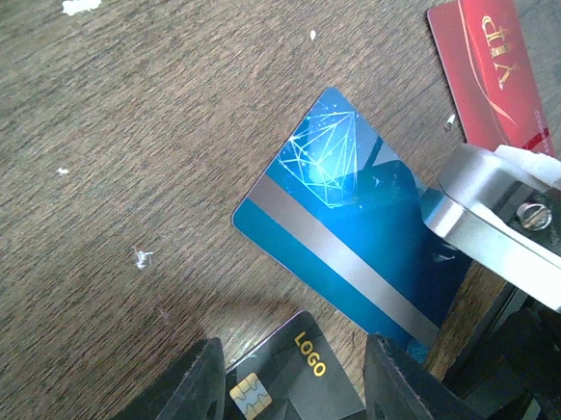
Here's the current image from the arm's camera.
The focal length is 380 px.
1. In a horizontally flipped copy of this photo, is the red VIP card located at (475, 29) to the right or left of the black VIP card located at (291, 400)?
left
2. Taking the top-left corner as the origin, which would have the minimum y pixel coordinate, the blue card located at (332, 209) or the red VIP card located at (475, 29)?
the red VIP card
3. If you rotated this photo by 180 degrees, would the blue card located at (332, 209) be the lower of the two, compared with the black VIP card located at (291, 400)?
yes
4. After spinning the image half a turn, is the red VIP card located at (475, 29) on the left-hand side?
yes
